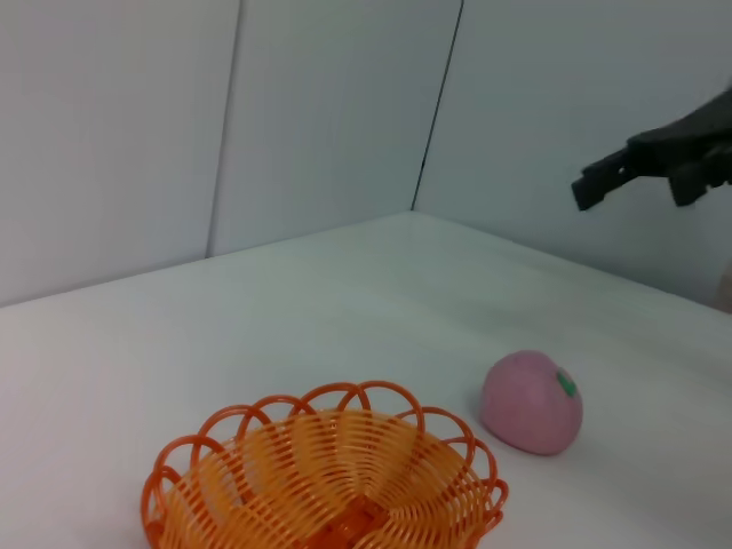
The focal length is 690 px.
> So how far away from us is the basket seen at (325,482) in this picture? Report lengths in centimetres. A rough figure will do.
34 cm
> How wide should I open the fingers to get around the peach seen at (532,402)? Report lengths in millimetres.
62 mm
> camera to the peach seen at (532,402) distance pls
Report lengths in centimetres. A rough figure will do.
41 cm
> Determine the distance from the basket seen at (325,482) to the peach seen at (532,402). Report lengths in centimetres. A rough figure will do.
14 cm
